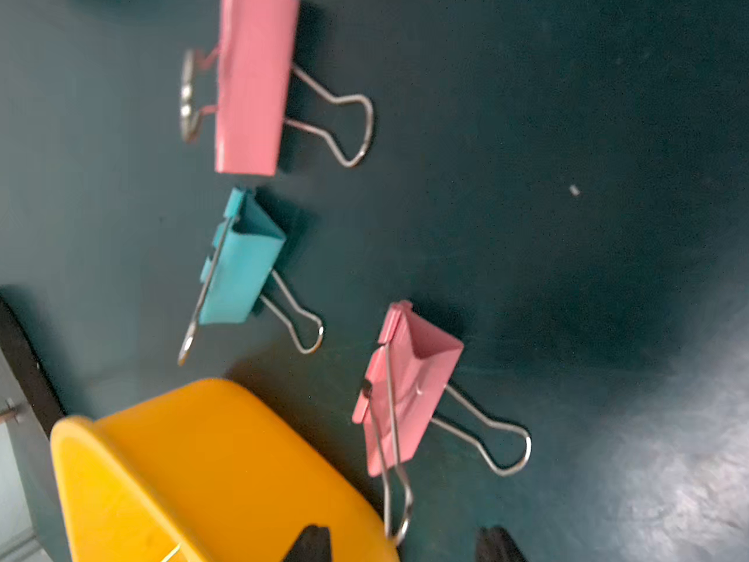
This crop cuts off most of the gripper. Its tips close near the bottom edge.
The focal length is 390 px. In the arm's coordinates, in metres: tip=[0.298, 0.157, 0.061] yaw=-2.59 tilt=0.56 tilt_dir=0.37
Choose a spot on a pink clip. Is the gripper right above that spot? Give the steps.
Pink clip: at (405, 384)
Going straight down, the gripper lands at: (395, 552)
Error right in the image ≈ -0.017 m, ignoring height (the point only appears right of the landing spot because of the viewpoint)
Error up in the image ≈ 0.021 m
Image right, in the arm's axes = (cos(yaw), sin(yaw)) = (cos(-2.59), sin(-2.59)) = (-0.852, -0.524)
Image up, in the arm's axes = (-sin(yaw), cos(yaw)) = (0.524, -0.852)
Move = error right · image right + error up · image up = -0.017 · (-0.852, -0.524) + 0.021 · (0.524, -0.852) = (0.025, -0.009) m
Target = tip + move = (0.298, 0.157) + (0.025, -0.009) = (0.323, 0.148) m
Length of the move = √(0.025² + (-0.009)²) = 0.027 m
Lined up (within 0.02 m)? 0.027 ≥ 0.02, so no
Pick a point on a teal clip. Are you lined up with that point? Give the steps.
Teal clip: at (241, 270)
Going straight down, the gripper lands at: (395, 552)
Error right in the image ≈ -0.092 m
Error up in the image ≈ 0.046 m
Image right, in the arm's axes = (cos(yaw), sin(yaw)) = (cos(-2.59), sin(-2.59)) = (-0.852, -0.524)
Image up, in the arm's axes = (-sin(yaw), cos(yaw)) = (0.524, -0.852)
Move = error right · image right + error up · image up = -0.092 · (-0.852, -0.524) + 0.046 · (0.524, -0.852) = (0.102, 0.009) m
Target = tip + move = (0.298, 0.157) + (0.102, 0.009) = (0.400, 0.166) m
Length of the move = √(0.102² + 0.009²) = 0.102 m
Lined up (within 0.02 m)? 0.102 ≥ 0.02, so no
